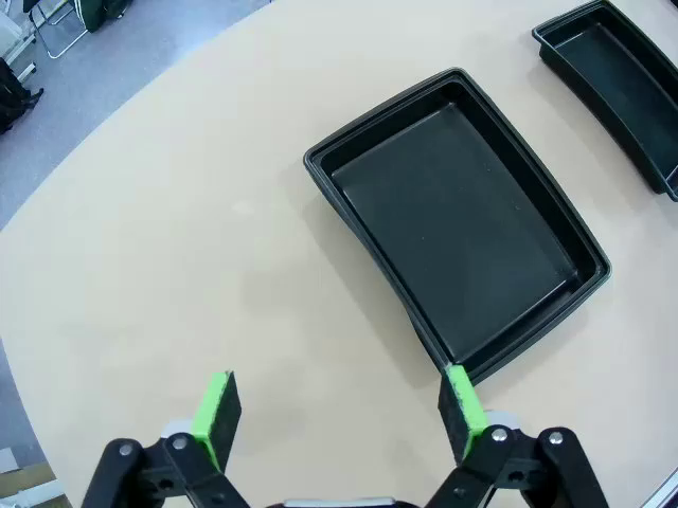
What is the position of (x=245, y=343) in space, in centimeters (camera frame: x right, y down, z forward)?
(-6.7, 6.0, 26.5)

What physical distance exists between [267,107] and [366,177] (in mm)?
105

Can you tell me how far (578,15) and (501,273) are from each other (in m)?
0.268

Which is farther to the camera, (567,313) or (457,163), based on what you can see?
(457,163)

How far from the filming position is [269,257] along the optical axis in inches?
10.79

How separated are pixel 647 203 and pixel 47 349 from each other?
22.08 inches

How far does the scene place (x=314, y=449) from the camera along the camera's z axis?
0.808ft

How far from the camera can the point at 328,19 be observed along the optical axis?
1.007 feet

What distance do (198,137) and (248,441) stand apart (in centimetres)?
24.8

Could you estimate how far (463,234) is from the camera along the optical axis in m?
0.259

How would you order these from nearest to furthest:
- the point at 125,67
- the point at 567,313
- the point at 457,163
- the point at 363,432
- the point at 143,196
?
1. the point at 567,313
2. the point at 363,432
3. the point at 457,163
4. the point at 143,196
5. the point at 125,67

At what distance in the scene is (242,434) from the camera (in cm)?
25.4

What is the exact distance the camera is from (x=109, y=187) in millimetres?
304

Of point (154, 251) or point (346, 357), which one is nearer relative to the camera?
point (346, 357)

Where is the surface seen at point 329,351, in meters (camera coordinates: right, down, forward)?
(-0.006, 0.063, 0.257)

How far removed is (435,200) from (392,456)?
183mm

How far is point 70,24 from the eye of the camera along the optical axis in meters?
1.598

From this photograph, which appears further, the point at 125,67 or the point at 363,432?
the point at 125,67

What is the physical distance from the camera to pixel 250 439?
25.2cm

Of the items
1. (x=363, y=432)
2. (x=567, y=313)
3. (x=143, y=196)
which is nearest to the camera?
(x=567, y=313)

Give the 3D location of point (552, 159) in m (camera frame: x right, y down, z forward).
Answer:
(0.168, -0.079, 0.263)

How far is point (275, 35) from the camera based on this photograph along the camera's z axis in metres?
0.310

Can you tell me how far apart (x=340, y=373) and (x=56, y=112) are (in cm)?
203.1
